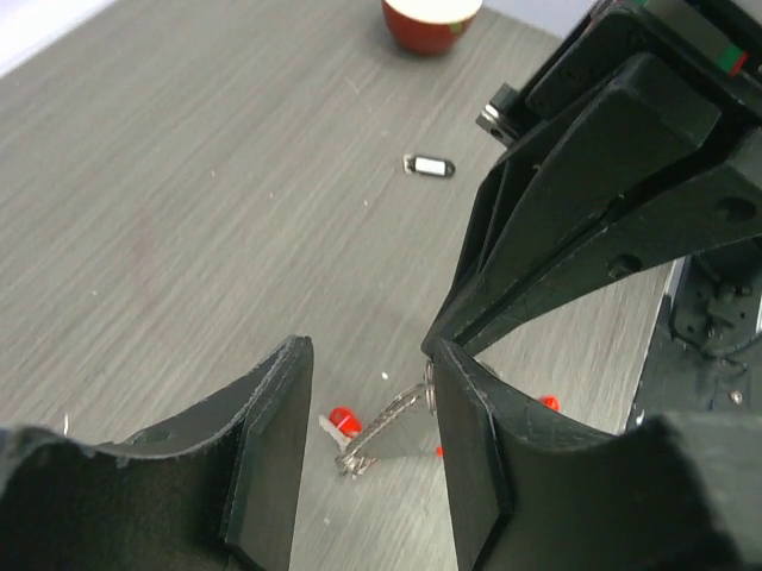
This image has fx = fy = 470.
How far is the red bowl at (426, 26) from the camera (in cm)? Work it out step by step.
Real size ≈ 8.8 cm
Edges: (388, 27), (467, 27)
Size in the image = 467 - 388 = 79 px
Distance from the camera = focal length * real size / size in the image = 470 * 8.8 / 79 = 52.4 cm
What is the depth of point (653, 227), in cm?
11.9
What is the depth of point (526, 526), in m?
0.06
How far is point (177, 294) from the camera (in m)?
0.39
